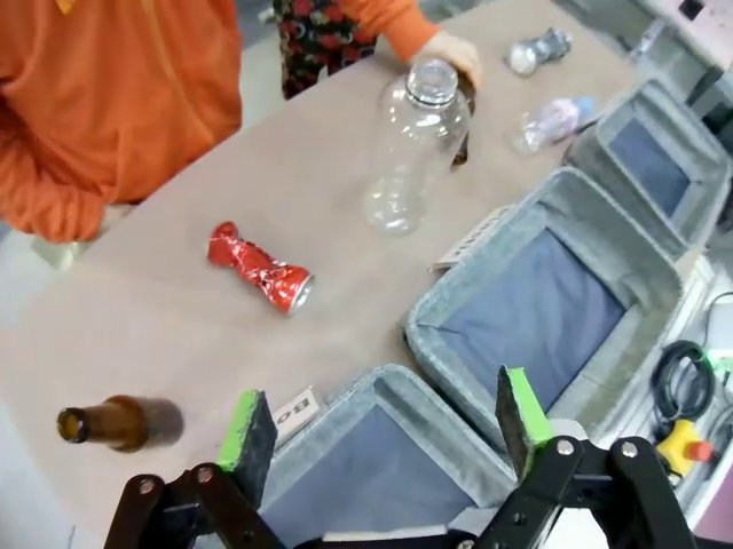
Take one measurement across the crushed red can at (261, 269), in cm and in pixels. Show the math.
Real size ~ 12.5 cm
Endpoints: (210, 236), (306, 298)
Size in the image = sqrt((306 - 210)**2 + (298 - 236)**2) = 114 px
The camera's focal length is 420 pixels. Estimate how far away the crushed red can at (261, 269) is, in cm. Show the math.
Depth = focal length * real size / size in the image = 420 * 12.5 / 114 = 46.1 cm
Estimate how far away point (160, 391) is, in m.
0.419
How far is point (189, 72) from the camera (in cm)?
44.2
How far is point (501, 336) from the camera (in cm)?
46.6
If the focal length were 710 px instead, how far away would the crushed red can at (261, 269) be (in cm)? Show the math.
Depth = focal length * real size / size in the image = 710 * 12.5 / 114 = 77.9 cm
